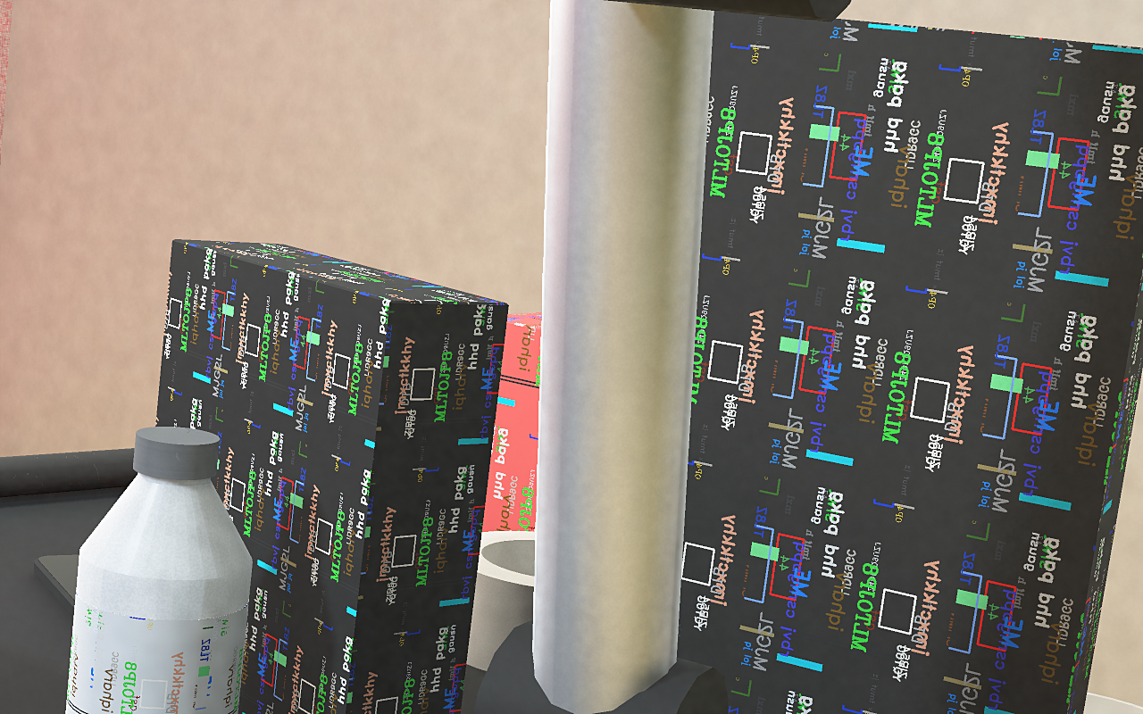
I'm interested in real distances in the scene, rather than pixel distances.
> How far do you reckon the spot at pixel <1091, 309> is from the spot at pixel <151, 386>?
~372 centimetres.
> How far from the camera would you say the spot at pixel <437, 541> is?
~67 centimetres.
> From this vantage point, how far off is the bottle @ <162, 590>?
~61 centimetres.
